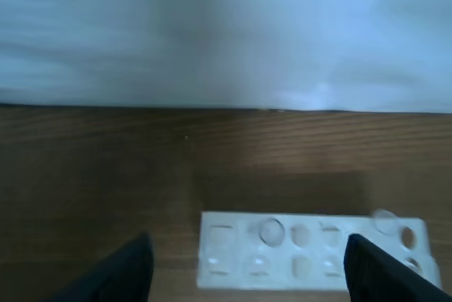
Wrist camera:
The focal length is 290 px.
<question>How far do I need to slide sideways to line up with the rack seen at column 311, row 250?</question>
<answer>Should be 42 mm right.</answer>
<question>In gripper-forward terms, how far away is the rack seen at column 311, row 250 from the tips?</question>
<answer>90 mm in the pointing direction.</answer>
